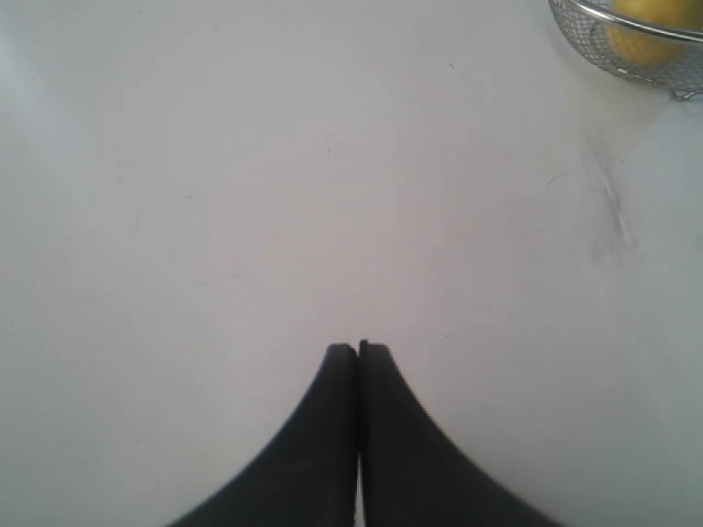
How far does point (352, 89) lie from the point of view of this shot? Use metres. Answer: 0.378 m
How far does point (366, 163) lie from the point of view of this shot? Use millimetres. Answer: 327 mm
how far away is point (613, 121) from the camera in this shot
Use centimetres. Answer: 34.2 cm
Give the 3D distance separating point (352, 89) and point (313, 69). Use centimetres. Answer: 3.9 cm
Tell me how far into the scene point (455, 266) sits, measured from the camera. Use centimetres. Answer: 27.2 cm
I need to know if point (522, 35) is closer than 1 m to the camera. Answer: Yes
